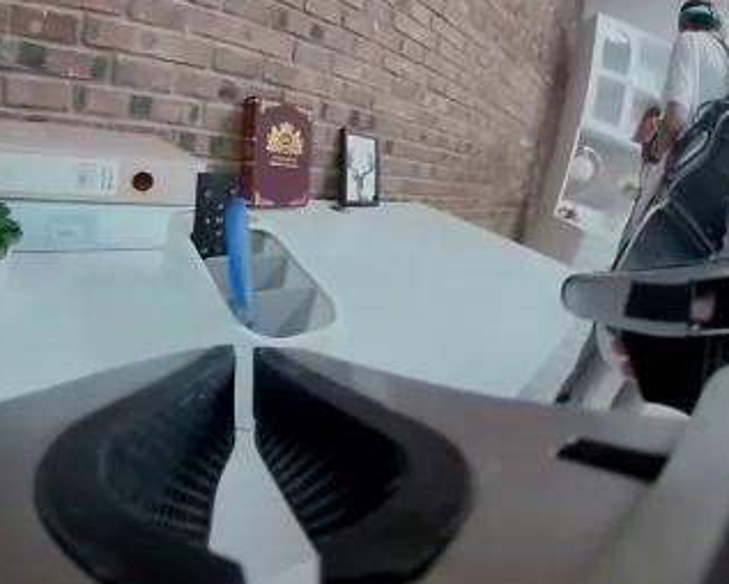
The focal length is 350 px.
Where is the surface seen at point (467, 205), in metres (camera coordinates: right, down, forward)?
(0.490, -0.376, 1.645)

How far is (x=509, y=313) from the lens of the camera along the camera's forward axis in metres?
0.601

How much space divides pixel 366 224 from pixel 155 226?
20.54 inches

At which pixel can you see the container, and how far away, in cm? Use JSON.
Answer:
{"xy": [286, 293], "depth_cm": 26.4}

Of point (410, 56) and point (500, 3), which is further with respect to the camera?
point (500, 3)

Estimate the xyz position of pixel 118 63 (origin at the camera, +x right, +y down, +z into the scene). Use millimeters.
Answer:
(-391, -365, 384)

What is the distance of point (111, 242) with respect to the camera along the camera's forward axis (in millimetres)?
339

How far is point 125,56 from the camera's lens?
385 mm

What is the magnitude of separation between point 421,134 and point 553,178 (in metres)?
1.445

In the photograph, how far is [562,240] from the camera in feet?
6.789

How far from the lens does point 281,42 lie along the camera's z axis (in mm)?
588

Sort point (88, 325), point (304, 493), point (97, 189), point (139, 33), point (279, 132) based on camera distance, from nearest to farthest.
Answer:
point (304, 493) → point (88, 325) → point (97, 189) → point (139, 33) → point (279, 132)

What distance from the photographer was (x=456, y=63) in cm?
109.3

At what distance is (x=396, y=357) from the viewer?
40.0 cm

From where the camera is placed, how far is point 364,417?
8.0 cm

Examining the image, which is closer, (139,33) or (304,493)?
(304,493)

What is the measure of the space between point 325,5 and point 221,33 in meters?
0.281

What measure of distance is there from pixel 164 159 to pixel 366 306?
317 millimetres
